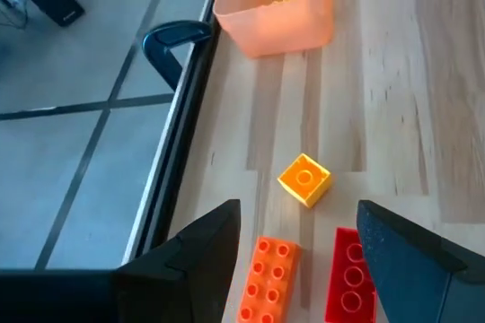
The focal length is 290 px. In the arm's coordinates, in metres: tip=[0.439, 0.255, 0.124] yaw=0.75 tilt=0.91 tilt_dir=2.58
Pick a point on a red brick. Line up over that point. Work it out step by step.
Red brick: at (350, 280)
Spot straight below the gripper: (343, 267)
Offset right in the image: about 0.004 m
Offset up in the image: about -0.008 m
Image right, in the arm's axes = (cos(yaw), sin(yaw)) = (cos(0.75), sin(0.75)) = (0.732, 0.682)
Image up, in the arm's axes = (-sin(yaw), cos(yaw)) = (-0.682, 0.732)
Move = offset right * image right + offset up * image up = 0.004 * (0.732, 0.682) + (-0.008) * (-0.682, 0.732) = (0.008, -0.003) m
Target = tip + move = (0.439, 0.255) + (0.008, -0.003) = (0.447, 0.252) m
Distance to move = sqrt(0.008^2 + (-0.003)^2) = 0.009 m
Already lined up (within 0.02 m)? 0.009 < 0.02, so yes
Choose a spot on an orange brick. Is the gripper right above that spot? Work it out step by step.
Orange brick: at (268, 280)
Spot straight below the gripper: (343, 267)
Offset right in the image: about -0.054 m
Offset up in the image: about -0.005 m
Image right, in the arm's axes = (cos(yaw), sin(yaw)) = (cos(0.75), sin(0.75)) = (0.732, 0.682)
Image up, in the arm's axes = (-sin(yaw), cos(yaw)) = (-0.682, 0.732)
Move = offset right * image right + offset up * image up = -0.054 * (0.732, 0.682) + (-0.005) * (-0.682, 0.732) = (-0.036, -0.040) m
Target = tip + move = (0.439, 0.255) + (-0.036, -0.040) = (0.403, 0.215) m
Distance to move = sqrt((-0.036)^2 + (-0.040)^2) = 0.054 m
Lined up (within 0.02 m)? 0.054 >= 0.02, so no
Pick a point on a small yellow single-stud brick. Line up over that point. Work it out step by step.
Small yellow single-stud brick: at (304, 178)
Spot straight below the gripper: (343, 267)
Offset right in the image: about -0.024 m
Offset up in the image: about 0.073 m
Image right, in the arm's axes = (cos(yaw), sin(yaw)) = (cos(0.75), sin(0.75)) = (0.732, 0.682)
Image up, in the arm's axes = (-sin(yaw), cos(yaw)) = (-0.682, 0.732)
Move = offset right * image right + offset up * image up = -0.024 * (0.732, 0.682) + 0.073 * (-0.682, 0.732) = (-0.067, 0.037) m
Target = tip + move = (0.439, 0.255) + (-0.067, 0.037) = (0.372, 0.292) m
Distance to move = sqrt((-0.067)^2 + 0.037^2) = 0.077 m
Already lined up (within 0.02 m)? 0.077 >= 0.02, so no
